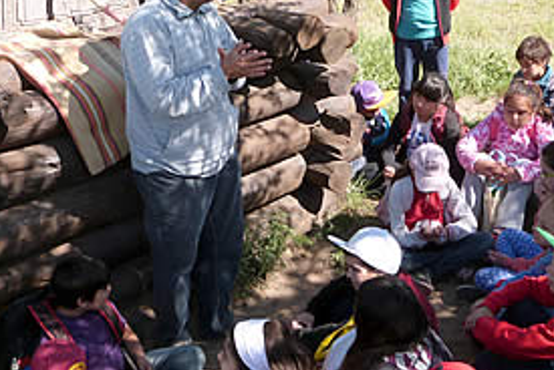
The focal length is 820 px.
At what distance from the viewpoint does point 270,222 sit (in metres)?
5.46

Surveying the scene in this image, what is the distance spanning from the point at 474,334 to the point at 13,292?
231 centimetres

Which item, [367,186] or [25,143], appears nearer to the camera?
[25,143]

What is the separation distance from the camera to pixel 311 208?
583 cm

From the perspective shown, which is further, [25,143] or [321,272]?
[321,272]

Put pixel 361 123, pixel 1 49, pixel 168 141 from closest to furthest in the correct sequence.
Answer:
pixel 168 141 → pixel 1 49 → pixel 361 123

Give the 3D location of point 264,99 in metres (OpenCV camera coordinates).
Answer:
(-0.08, -0.55, 5.26)

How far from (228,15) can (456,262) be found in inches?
82.4

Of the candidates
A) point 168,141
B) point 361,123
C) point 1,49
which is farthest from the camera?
point 361,123

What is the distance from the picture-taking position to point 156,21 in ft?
11.8

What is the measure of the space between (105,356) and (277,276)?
1715 millimetres

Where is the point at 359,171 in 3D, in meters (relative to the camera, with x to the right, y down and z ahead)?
(0.64, -0.11, 6.35)

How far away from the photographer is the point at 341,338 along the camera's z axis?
11.0 ft

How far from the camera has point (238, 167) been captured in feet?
13.9

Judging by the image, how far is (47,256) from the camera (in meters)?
4.43

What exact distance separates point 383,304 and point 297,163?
8.97ft

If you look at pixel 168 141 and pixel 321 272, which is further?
pixel 321 272

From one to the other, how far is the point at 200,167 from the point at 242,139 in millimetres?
1326

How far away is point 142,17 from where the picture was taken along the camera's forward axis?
3.58 m

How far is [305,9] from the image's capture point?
5756 mm

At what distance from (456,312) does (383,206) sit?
0.85 m

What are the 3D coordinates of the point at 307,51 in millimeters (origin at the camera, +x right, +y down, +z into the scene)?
(193, -857, 5182)

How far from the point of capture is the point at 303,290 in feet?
16.7
